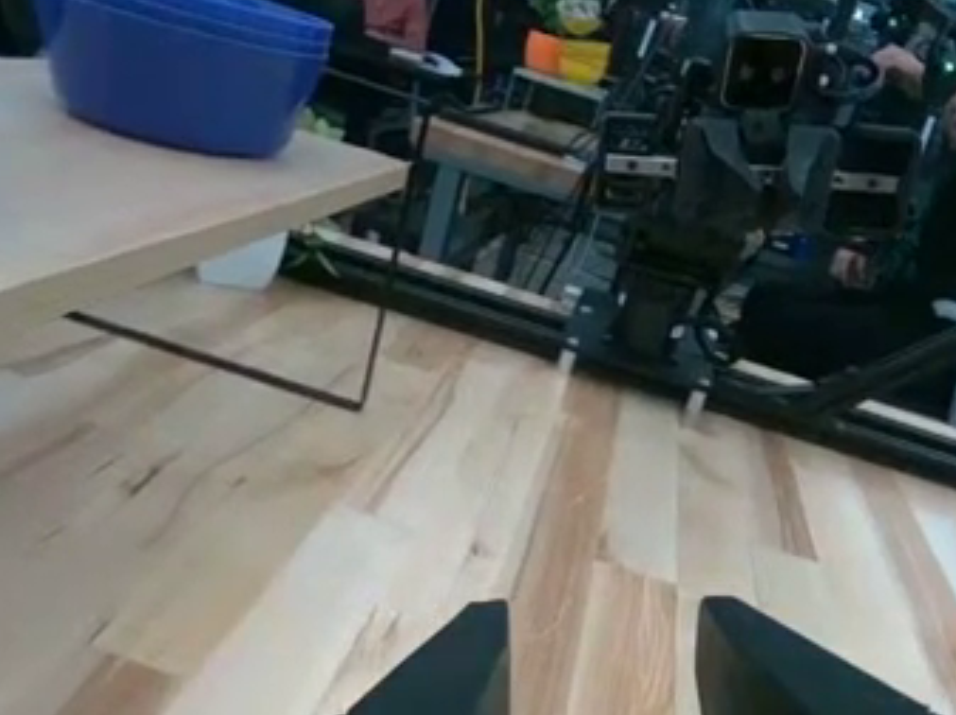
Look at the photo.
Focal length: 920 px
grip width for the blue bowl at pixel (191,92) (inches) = 2
